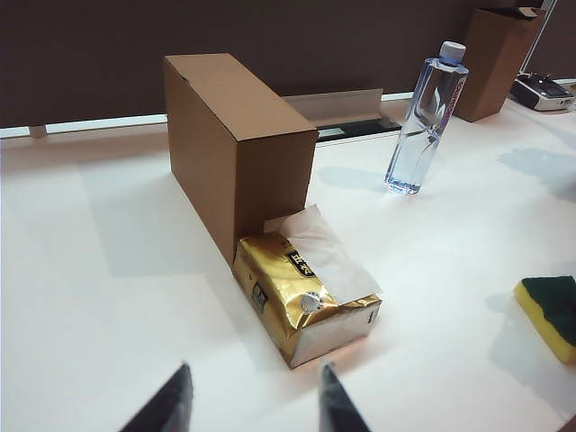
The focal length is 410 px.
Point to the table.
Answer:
(108, 306)

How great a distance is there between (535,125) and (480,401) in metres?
0.885

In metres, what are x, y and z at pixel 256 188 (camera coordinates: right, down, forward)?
(-0.041, -0.029, 0.419)

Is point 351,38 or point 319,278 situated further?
point 351,38

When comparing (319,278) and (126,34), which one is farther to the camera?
(126,34)

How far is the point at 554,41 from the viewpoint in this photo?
4.027ft

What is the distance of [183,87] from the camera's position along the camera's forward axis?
1.577ft

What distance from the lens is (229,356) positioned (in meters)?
0.390

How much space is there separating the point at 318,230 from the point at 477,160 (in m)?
0.514

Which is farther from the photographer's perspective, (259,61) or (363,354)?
(259,61)

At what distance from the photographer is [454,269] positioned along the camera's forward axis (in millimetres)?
545

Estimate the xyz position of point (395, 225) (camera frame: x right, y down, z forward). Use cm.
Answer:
(14.8, 1.2, 60.5)

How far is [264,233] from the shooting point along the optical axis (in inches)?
17.90

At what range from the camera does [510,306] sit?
50.5 centimetres

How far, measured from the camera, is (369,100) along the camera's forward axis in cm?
91.6

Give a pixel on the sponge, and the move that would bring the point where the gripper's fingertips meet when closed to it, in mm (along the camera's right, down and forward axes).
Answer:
(552, 318), offset (297, 76, 366)

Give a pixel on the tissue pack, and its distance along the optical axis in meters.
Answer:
[301,296], 0.384 meters

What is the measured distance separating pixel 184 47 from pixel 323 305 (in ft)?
1.652

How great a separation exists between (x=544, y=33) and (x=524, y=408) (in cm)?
116.8

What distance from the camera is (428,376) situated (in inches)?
16.01
